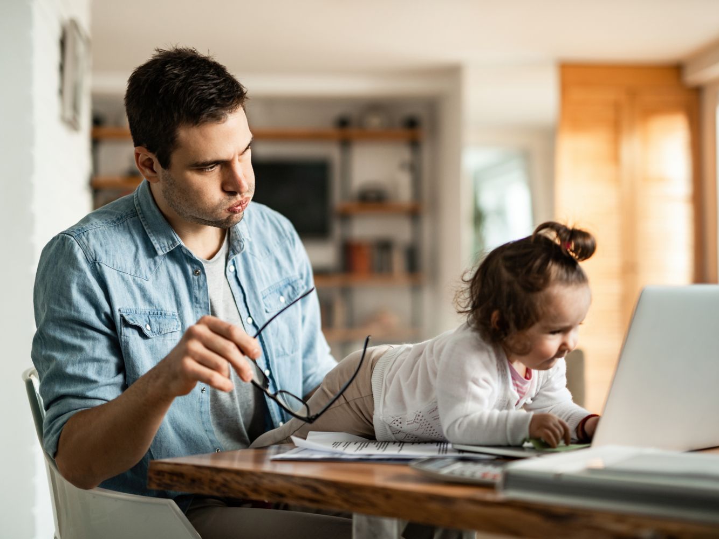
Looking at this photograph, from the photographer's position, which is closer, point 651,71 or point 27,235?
point 27,235

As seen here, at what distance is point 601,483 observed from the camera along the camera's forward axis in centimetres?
62

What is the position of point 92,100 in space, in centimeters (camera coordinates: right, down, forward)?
(-249, -158, 678)

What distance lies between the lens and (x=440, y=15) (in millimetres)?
4950

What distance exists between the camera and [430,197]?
711cm

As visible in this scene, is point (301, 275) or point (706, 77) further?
point (706, 77)

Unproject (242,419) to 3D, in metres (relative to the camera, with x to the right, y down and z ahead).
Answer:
(-0.22, 0.28, 1.36)

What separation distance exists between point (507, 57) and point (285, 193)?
2359 mm

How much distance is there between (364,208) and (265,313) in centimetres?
528

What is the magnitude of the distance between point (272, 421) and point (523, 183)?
19.5 feet

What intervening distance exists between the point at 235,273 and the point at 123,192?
18.3 ft

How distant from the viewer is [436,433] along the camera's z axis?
1040 millimetres

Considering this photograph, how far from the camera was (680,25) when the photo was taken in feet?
17.0

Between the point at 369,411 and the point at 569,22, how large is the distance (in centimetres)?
470

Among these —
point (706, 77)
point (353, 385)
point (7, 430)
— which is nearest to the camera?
point (353, 385)

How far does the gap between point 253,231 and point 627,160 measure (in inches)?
200

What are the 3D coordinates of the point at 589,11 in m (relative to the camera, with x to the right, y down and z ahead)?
(1.56, -1.74, 4.88)

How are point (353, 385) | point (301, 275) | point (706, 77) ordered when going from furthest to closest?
1. point (706, 77)
2. point (301, 275)
3. point (353, 385)

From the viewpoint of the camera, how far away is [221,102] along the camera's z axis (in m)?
1.29

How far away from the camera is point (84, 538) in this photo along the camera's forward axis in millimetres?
1090

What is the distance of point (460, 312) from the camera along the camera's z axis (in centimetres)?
107

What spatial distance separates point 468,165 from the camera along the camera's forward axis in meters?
7.26

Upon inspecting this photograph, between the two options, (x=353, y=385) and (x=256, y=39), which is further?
(x=256, y=39)
